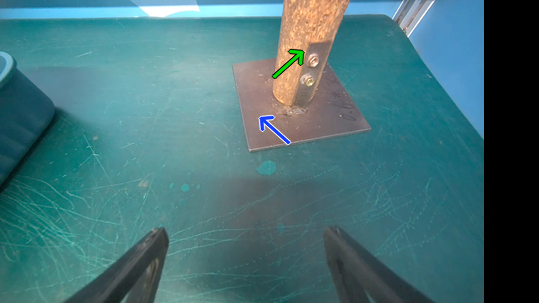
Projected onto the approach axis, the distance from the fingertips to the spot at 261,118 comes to 5.8 inches.
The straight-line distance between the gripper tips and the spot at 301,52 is 6.3 inches.
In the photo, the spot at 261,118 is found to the right of the gripper.
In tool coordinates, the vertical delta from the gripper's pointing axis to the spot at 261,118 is 0.8 inches up.
